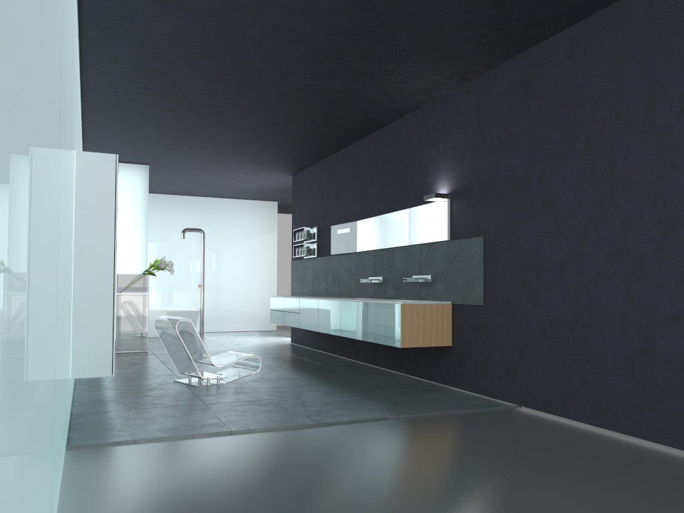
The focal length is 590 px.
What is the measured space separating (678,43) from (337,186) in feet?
22.7

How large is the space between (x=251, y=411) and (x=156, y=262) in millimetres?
6277

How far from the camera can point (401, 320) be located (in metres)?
7.20

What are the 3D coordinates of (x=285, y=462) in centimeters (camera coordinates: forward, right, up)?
(429, -41, -140)

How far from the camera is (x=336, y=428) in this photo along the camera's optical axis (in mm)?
5341

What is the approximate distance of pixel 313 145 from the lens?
10532 mm

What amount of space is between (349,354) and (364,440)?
549cm

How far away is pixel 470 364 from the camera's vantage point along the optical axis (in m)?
7.12

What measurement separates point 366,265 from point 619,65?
5.31 m

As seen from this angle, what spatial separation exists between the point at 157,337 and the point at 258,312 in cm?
322

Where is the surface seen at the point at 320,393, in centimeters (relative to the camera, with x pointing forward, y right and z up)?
(703, -26, -147)

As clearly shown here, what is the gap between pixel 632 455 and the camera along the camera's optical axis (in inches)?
178

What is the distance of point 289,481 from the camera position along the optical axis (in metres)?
3.86

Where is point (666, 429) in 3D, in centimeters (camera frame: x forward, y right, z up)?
(470, 258, -127)

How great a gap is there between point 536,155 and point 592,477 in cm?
336

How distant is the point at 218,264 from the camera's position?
54.5ft

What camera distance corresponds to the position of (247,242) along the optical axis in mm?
16956

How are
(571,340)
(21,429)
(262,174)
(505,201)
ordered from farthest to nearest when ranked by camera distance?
(262,174)
(505,201)
(571,340)
(21,429)

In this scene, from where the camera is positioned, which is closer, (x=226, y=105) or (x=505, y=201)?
(x=505, y=201)

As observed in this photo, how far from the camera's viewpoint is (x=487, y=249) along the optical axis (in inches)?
270

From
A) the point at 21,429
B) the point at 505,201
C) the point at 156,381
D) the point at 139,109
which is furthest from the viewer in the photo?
the point at 139,109

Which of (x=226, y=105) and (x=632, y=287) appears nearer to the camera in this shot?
(x=632, y=287)

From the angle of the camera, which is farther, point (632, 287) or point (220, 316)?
point (220, 316)
